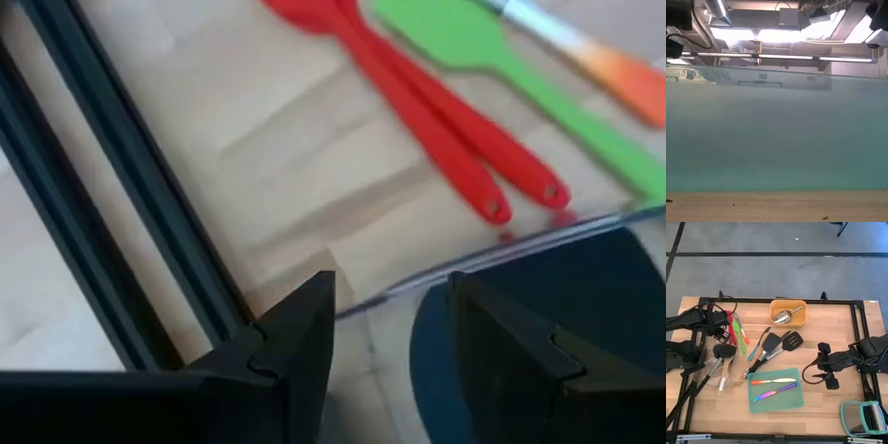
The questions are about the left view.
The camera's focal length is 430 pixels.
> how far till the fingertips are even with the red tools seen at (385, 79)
roughly 4.9 inches
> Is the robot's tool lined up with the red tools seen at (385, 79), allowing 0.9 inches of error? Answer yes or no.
no
